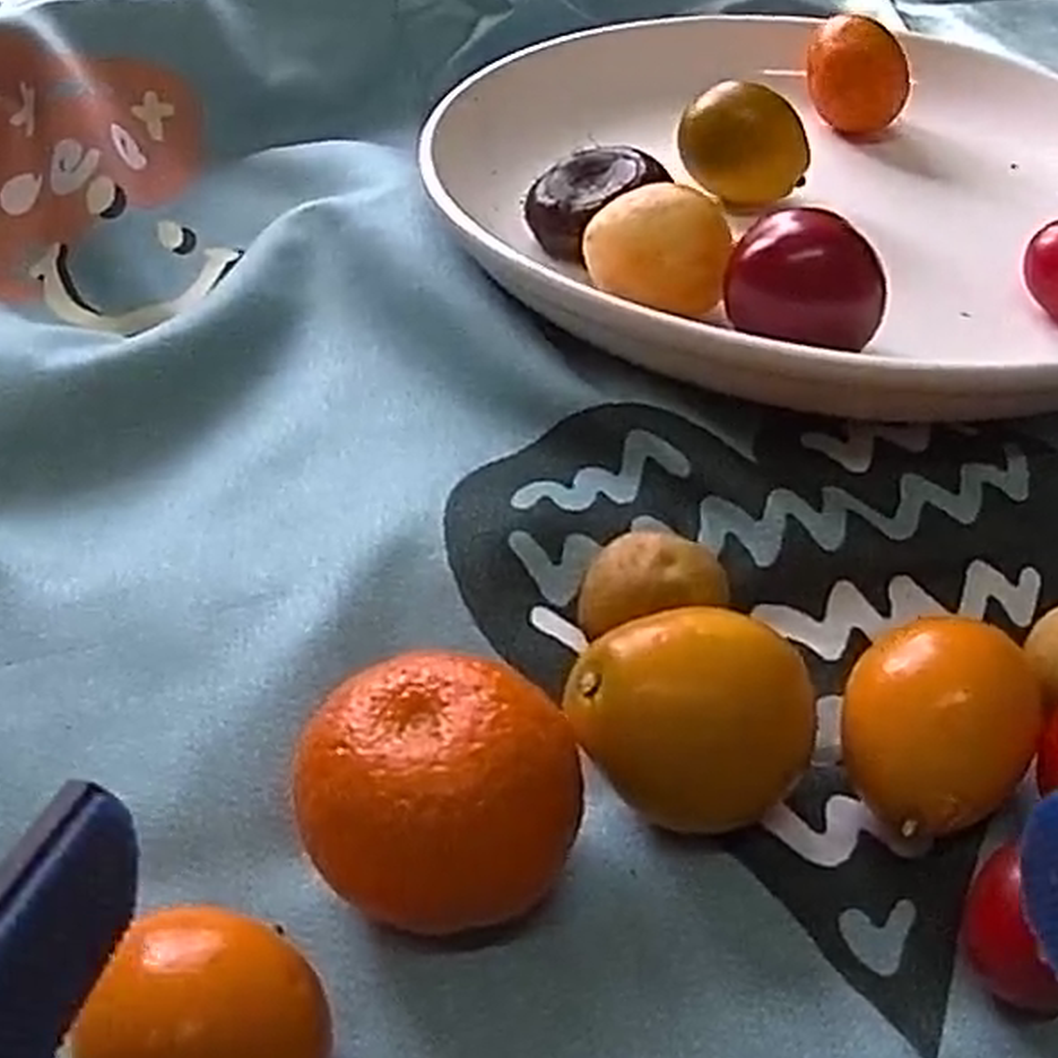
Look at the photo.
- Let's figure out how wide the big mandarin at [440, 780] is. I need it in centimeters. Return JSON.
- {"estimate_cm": 4.4}
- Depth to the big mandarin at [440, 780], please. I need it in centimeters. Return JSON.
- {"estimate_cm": 15.2}
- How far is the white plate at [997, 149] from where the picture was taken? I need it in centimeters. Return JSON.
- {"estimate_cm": 38.3}
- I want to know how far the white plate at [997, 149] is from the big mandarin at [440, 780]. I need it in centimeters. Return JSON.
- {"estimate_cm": 33.7}
